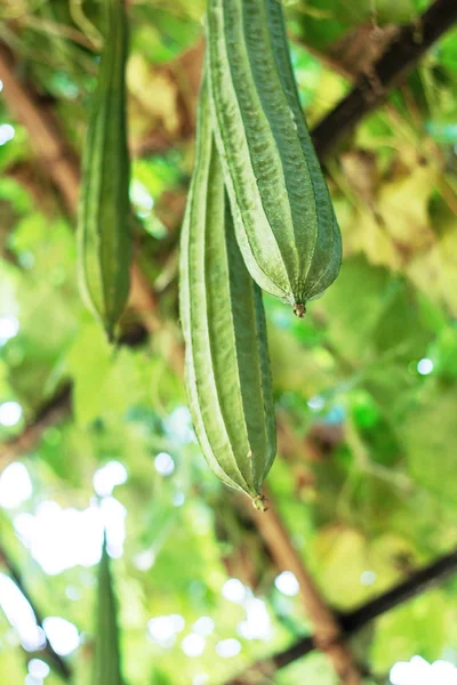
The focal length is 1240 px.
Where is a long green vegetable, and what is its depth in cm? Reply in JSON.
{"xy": [222, 331], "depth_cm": 77.5}
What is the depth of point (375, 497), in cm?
136.2
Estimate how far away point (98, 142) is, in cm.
97.7
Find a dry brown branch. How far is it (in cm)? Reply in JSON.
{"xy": [306, 591], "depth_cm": 128.9}
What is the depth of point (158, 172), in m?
1.63
